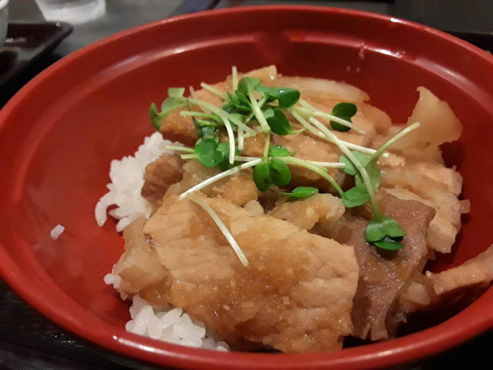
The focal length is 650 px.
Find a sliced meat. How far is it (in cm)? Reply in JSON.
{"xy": [259, 290], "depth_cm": 15.2}
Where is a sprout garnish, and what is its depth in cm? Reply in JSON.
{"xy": [278, 155], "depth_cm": 17.3}
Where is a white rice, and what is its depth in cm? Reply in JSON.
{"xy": [126, 214], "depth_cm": 19.6}
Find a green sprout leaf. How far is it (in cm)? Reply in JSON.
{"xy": [280, 95], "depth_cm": 18.7}
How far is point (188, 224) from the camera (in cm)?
16.2
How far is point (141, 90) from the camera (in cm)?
21.5
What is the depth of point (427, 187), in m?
0.180
